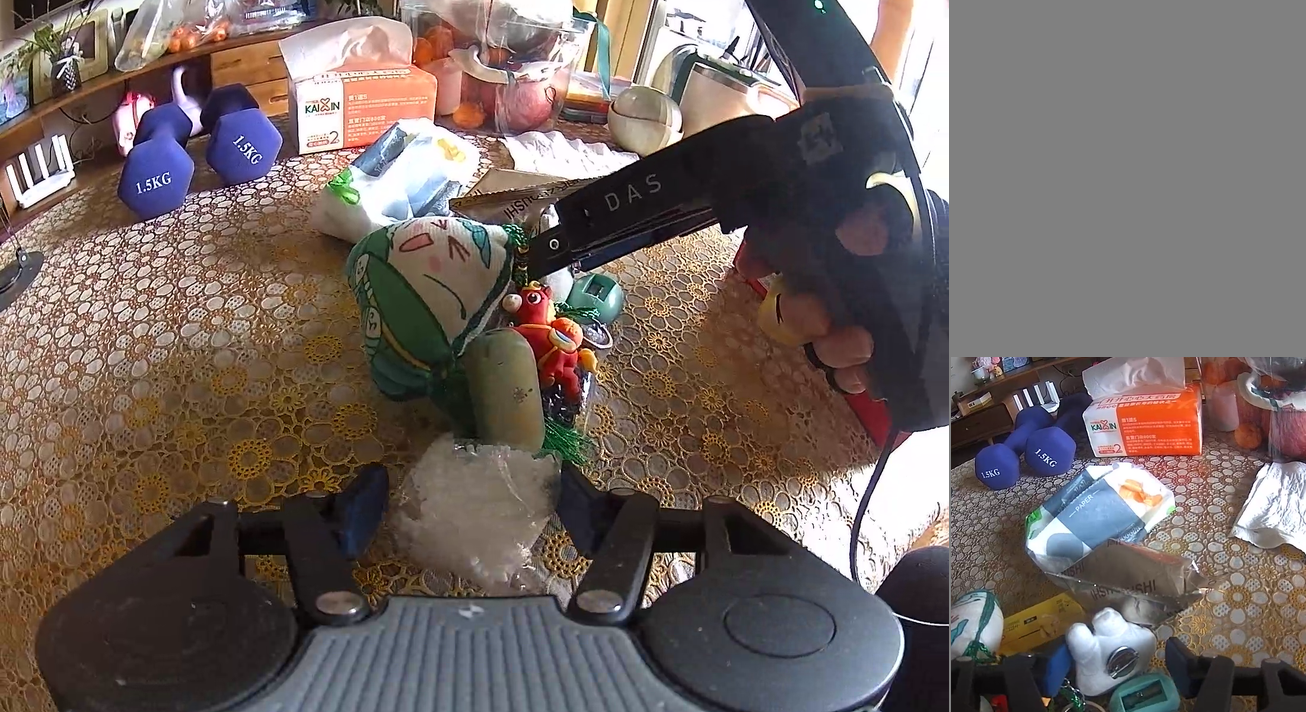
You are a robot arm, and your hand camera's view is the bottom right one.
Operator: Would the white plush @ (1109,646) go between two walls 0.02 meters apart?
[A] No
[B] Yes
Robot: A
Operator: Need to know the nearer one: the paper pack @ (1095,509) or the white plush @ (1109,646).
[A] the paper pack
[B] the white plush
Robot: B
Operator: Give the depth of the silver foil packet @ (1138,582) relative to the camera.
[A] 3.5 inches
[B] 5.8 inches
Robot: B
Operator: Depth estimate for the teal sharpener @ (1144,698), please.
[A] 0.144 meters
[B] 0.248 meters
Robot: A
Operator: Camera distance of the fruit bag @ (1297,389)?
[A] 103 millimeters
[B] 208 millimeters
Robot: B
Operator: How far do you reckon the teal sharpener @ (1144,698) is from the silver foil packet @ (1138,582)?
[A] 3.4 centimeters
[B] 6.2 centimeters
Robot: B
